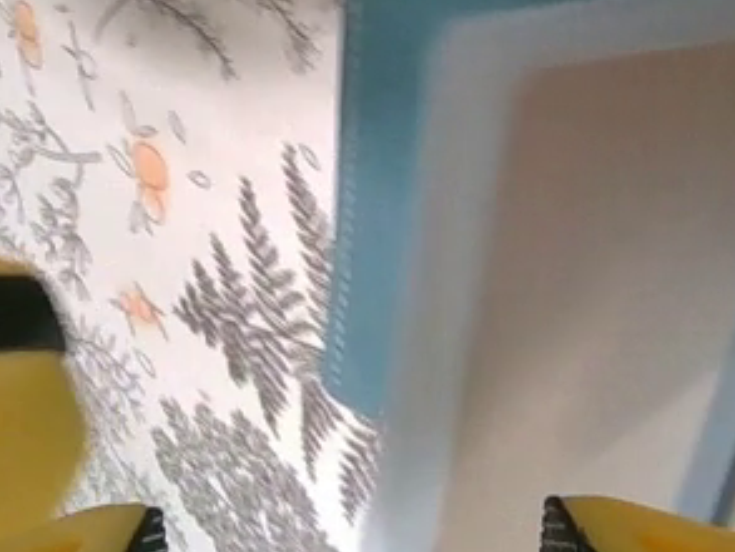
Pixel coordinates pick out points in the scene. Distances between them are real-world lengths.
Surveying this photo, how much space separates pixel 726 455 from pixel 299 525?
0.407 ft

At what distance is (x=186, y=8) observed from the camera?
7.57 inches

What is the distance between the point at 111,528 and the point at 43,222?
208mm

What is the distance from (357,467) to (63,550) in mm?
128

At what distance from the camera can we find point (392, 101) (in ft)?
0.52

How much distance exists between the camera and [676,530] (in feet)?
0.28

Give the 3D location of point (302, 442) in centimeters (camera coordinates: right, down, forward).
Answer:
(-1.4, 3.6, 21.9)

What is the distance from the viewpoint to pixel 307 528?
0.23 metres

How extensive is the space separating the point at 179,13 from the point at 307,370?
0.08 metres

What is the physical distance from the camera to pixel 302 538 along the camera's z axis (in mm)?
234

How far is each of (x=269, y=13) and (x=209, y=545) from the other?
0.510 ft

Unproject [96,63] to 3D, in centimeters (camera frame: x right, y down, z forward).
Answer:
(-6.4, -5.0, 22.5)

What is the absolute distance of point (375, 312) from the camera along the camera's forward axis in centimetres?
18.1

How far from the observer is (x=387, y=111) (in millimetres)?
160

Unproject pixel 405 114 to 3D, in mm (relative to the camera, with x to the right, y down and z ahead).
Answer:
(6, -26, 156)

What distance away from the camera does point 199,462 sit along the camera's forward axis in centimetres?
25.9

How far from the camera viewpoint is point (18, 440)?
0.12 metres
